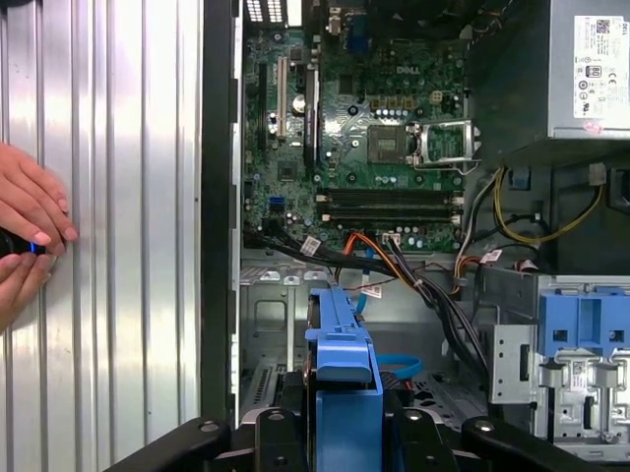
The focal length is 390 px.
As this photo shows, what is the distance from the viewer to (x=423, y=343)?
45.5cm

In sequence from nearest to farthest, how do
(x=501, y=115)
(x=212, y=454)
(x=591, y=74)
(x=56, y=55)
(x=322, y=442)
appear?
(x=212, y=454), (x=322, y=442), (x=591, y=74), (x=501, y=115), (x=56, y=55)

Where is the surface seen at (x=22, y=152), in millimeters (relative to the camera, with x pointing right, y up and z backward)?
(-327, 99, -434)

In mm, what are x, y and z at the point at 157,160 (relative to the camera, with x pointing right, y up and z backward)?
(-178, 92, -449)

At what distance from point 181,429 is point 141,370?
15.52 inches

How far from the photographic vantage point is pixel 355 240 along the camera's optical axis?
40.2cm

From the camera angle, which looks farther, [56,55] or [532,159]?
[56,55]

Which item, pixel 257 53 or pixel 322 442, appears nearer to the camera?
pixel 322 442

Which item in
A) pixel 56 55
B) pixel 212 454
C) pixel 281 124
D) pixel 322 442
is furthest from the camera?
pixel 56 55

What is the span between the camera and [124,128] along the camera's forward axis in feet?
1.468

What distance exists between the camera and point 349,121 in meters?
0.432

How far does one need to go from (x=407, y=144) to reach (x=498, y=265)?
0.552 ft

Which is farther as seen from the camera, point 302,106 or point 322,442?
point 302,106

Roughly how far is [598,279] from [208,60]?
327 millimetres

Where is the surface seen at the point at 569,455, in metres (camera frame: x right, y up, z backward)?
(0.063, -0.053, -0.095)

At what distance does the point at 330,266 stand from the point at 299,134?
15.0 cm

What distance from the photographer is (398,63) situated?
1.415 ft

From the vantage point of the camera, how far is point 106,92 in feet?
1.465

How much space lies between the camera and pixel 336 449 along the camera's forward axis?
124mm

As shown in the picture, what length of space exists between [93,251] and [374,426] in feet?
1.407

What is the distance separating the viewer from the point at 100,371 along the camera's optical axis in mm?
449

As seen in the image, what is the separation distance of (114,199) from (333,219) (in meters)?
0.253

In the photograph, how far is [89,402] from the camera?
0.449m
